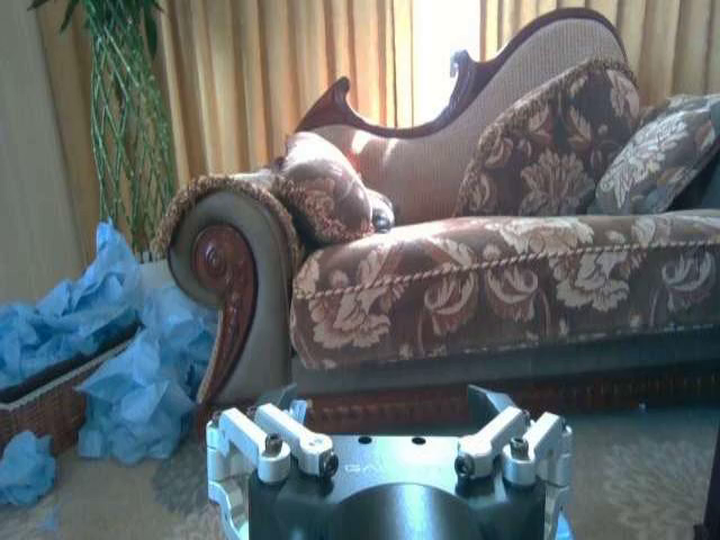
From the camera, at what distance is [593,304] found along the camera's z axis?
35.75 inches

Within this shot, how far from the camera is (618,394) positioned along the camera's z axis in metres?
1.04

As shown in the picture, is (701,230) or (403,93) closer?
(701,230)

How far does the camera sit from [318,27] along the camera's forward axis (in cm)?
216.7

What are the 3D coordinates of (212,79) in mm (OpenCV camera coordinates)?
(-916, -866, 2171)

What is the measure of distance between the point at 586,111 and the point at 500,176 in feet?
1.44

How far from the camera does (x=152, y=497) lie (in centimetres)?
97.8

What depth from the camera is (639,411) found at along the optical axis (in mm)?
1153

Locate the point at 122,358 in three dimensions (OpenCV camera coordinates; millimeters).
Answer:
(-764, 201, 1137)

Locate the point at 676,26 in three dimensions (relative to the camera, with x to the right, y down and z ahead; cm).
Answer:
(215.5, -128.0, 253.1)

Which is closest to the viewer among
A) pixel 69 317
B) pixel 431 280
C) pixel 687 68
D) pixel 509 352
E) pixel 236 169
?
pixel 431 280

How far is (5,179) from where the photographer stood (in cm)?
179.9

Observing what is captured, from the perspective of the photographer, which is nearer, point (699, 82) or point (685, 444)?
point (685, 444)

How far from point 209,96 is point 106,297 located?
48.08 inches

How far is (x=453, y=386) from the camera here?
40.49 inches

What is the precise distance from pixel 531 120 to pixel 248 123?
5.103 feet

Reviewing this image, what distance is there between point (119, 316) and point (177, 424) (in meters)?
0.41

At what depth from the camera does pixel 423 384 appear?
1.03 m

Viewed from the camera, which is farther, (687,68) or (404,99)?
(687,68)

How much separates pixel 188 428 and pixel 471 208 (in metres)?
1.20

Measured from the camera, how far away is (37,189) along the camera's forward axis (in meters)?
1.90

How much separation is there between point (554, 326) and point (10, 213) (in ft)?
7.95

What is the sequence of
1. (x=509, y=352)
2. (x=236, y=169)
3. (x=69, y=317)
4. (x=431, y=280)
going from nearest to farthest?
(x=431, y=280) < (x=509, y=352) < (x=69, y=317) < (x=236, y=169)
